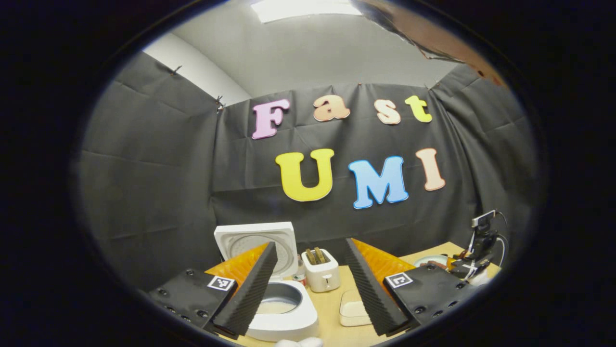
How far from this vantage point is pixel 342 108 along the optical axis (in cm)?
99.9

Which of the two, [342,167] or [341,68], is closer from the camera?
[342,167]

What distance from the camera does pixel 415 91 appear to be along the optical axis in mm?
901

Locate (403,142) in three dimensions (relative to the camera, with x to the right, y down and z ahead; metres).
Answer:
(0.640, -0.249, 0.876)

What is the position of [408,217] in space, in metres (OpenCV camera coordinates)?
(0.640, 0.304, 0.793)

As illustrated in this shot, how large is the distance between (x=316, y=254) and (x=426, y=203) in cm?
78.4

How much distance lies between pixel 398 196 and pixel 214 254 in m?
1.328

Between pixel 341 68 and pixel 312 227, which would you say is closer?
pixel 312 227

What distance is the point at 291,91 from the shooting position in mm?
1119

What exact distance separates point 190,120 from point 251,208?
862 mm

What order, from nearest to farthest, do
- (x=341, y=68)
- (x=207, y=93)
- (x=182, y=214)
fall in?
(x=182, y=214) < (x=207, y=93) < (x=341, y=68)

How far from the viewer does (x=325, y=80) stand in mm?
2352

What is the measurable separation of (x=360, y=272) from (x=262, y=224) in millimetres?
395

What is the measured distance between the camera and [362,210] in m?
0.863

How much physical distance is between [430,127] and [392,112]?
13.57 inches

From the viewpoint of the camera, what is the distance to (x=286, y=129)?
1027 mm

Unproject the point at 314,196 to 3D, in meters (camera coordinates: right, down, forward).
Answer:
(0.037, 0.146, 0.913)

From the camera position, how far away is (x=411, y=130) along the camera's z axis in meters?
0.873

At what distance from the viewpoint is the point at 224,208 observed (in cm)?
95.1

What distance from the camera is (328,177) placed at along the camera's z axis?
91.9 cm

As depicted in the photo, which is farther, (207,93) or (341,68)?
(341,68)

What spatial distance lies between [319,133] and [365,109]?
40.2 cm

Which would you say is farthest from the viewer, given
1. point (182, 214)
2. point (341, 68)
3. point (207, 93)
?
point (341, 68)
